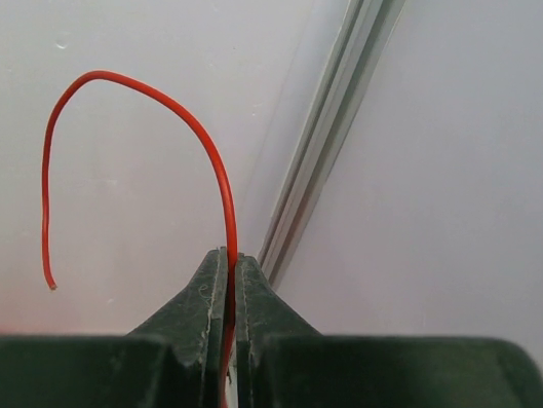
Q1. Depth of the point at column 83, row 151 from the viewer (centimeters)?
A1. Approx. 40.5 cm

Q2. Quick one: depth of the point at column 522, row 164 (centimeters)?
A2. Approx. 26.6 cm

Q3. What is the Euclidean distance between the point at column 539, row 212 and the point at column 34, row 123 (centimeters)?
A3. Approx. 38.2 cm

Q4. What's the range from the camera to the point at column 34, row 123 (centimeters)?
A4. Approx. 37.4 cm

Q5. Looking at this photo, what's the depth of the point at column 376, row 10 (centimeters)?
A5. Approx. 36.6 cm

